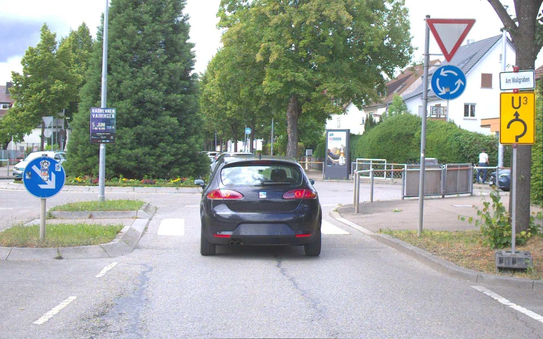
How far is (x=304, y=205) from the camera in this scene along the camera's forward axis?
13013mm

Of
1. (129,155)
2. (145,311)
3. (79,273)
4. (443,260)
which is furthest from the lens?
(129,155)

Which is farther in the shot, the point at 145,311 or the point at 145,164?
the point at 145,164

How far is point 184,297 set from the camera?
9.96 m

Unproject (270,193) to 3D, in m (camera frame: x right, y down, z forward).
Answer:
(0.01, 0.36, 12.98)

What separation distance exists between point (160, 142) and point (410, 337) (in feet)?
96.4

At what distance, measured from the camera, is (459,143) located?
4870 centimetres

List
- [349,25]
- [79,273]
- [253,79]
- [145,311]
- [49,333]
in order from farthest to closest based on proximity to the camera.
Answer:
[253,79] → [349,25] → [79,273] → [145,311] → [49,333]

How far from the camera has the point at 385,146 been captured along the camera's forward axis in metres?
51.4

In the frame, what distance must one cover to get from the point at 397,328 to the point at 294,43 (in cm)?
4904

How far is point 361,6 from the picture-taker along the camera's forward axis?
2267 inches

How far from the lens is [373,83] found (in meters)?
60.3

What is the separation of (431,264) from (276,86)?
145ft

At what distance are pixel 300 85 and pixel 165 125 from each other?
21528mm

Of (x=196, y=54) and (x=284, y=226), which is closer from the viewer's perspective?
(x=284, y=226)

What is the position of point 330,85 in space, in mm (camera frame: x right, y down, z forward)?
(3585, -4694, 56920)

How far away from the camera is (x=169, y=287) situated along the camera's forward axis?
425 inches

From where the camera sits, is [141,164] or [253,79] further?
[253,79]

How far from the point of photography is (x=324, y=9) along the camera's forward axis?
5551 cm

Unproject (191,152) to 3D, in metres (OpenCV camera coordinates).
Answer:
(-2.99, -0.53, 37.03)

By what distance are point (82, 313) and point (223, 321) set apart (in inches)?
55.0

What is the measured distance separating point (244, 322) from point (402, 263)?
197 inches

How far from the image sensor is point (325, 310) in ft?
30.6
